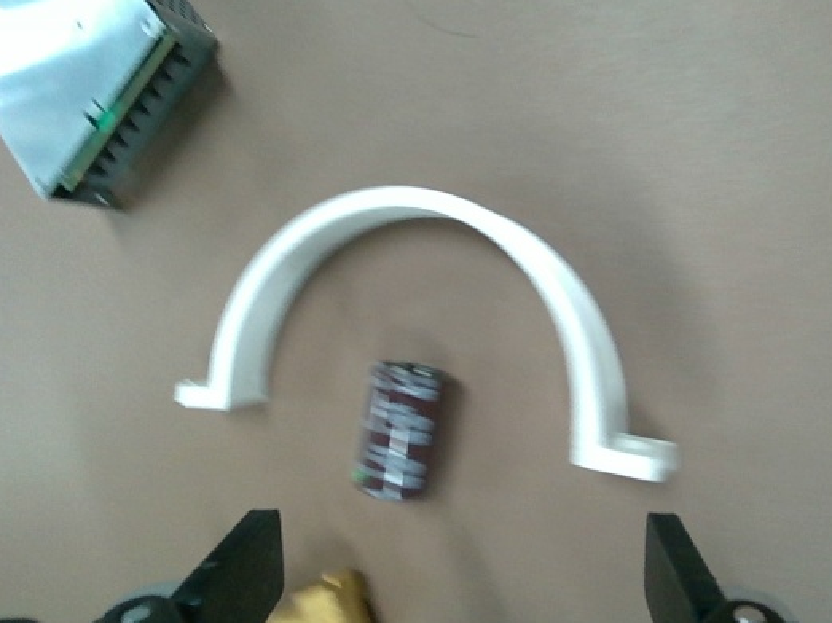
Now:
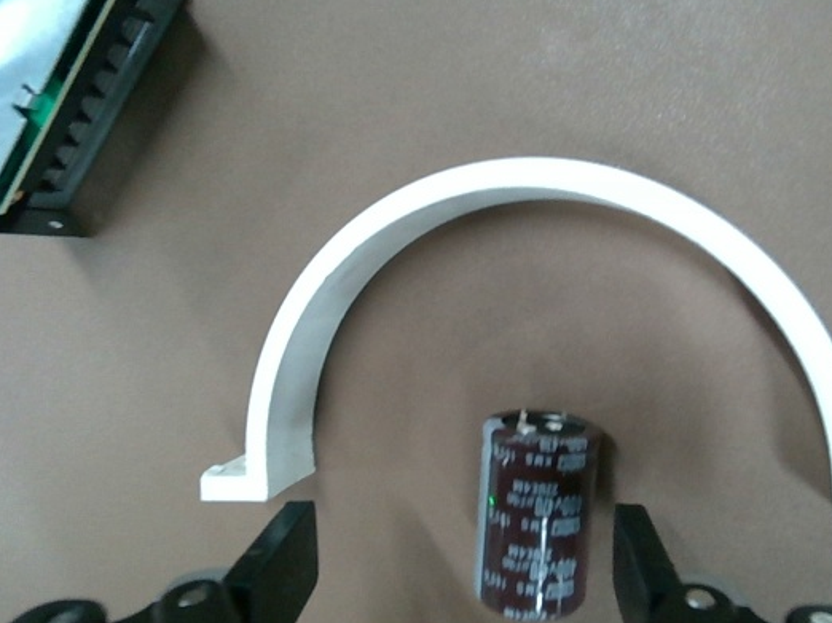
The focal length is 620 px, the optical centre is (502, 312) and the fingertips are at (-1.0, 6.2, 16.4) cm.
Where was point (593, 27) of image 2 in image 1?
[481, 103]
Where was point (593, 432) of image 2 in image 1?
[448, 379]
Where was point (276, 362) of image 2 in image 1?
[241, 315]
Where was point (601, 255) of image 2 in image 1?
[471, 259]
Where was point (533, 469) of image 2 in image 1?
[400, 396]
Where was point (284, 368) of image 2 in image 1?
[247, 320]
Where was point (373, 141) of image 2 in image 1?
[329, 163]
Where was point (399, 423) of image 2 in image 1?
[328, 365]
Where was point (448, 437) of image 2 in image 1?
[359, 376]
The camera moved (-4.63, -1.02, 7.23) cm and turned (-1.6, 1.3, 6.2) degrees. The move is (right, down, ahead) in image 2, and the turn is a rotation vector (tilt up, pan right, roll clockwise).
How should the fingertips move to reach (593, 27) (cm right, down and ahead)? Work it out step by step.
In image 1: (481, 103)
Lens distortion: small
Corrected for the turn = (481, 103) rotated by (1.6, -1.3, -6.2) degrees = (443, 88)
Shift in x = 443 - 593 = -150 px
Pixels from centre = 443 - 502 = -59 px
Depth = (focal length · move right - pixels from centre · move ahead) / shift = (620 · (-4.63) - (-59) · 7.23) / (-150) = (-2870.6 - (-426.57)) / (-150) = -2444.03 / (-150) = 16.3 cm
Right of the camera = (x - centre x) · depth / focal length = (593 - 502) · 16.3 / 620 = 2.4 cm
Down from the camera = (y - centre y) · depth / focal length = (27 - 312) · 16.3 / 620 = -7.5 cm
From the fingertips = (right, down, depth) - fingertips = (2.4, -7.5, 16.3) - (-1.0, 6.2, 16.4) = (3.4, -13.7, -0.1) cm
If I closed now, would that point be between the fingertips? no
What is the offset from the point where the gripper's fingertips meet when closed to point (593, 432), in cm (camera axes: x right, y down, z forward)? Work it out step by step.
In image 1: (448, 379)
Lens distortion: small
Corrected for the turn = (448, 379) rotated by (1.6, -1.3, -6.2) degrees = (441, 368)
Shift in x = 441 - 593 = -152 px
Pixels from centre = 441 - 502 = -61 px
Depth = (focal length · move right - pixels from centre · move ahead) / shift = (620 · (-4.63) - (-61) · 7.23) / (-152) = (-2870.6 - (-441.03)) / (-152) = -2429.57 / (-152) = 16.0 cm
Right of the camera = (x - centre x) · depth / focal length = (593 - 502) · 16.0 / 620 = 2.3 cm
Down from the camera = (y - centre y) · depth / focal length = (432 - 312) · 16.0 / 620 = 3.1 cm
From the fingertips = (right, down, depth) - fingertips = (2.3, 3.1, 16.0) - (-1.0, 6.2, 16.4) = (3.3, -3.1, -0.4) cm
If I closed now, would that point be between the fingertips? no
